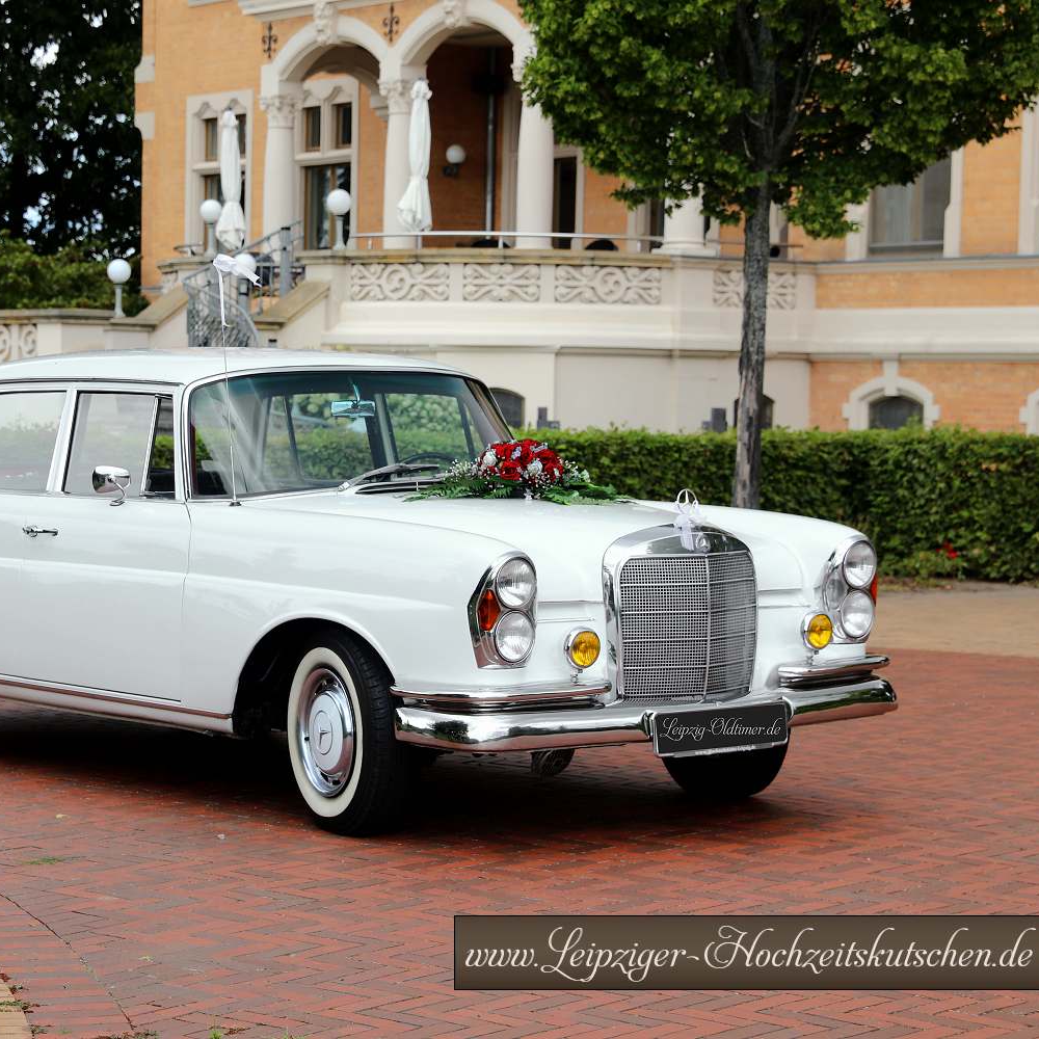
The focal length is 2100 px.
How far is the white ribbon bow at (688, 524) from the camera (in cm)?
754.3
